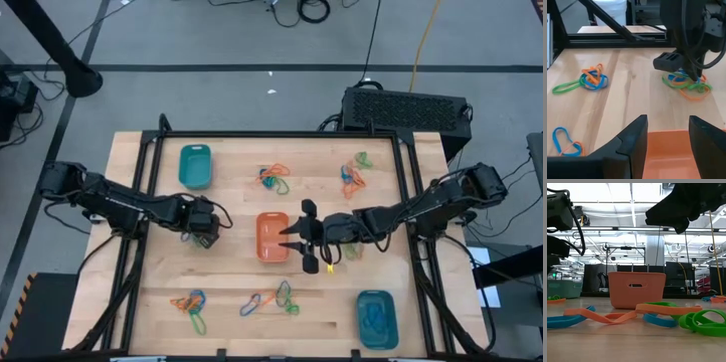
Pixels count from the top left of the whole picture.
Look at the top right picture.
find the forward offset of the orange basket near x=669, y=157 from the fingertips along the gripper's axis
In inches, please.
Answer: 4.5 inches
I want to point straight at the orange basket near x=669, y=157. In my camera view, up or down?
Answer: down
